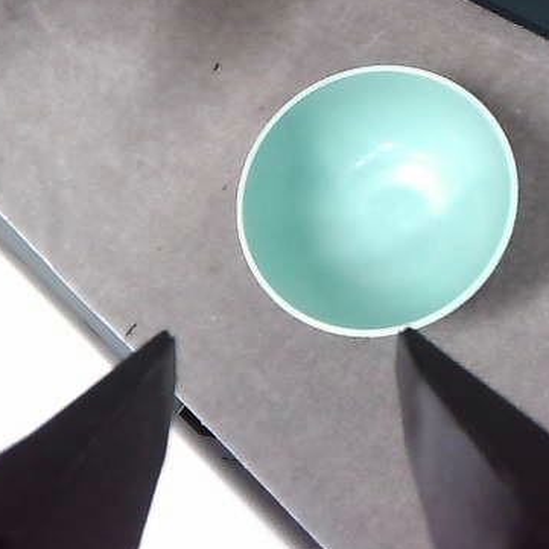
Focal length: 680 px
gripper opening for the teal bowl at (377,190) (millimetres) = 117
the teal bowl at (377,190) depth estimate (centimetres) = 34.2
